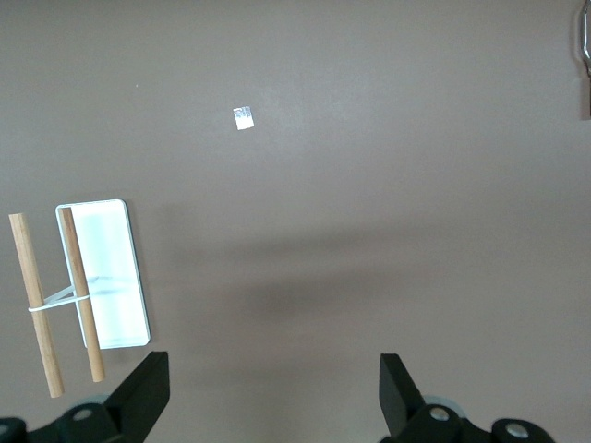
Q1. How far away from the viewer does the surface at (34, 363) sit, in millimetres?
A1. Approximately 592 millimetres.

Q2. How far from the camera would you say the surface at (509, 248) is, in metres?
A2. Approximately 0.554 metres.

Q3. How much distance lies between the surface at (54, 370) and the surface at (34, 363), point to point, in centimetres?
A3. Roughly 18.7 centimetres in a straight line.

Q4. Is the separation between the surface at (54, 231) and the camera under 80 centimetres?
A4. Yes

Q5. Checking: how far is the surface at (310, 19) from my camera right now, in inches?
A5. Roughly 19.7 inches.

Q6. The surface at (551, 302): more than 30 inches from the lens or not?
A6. No

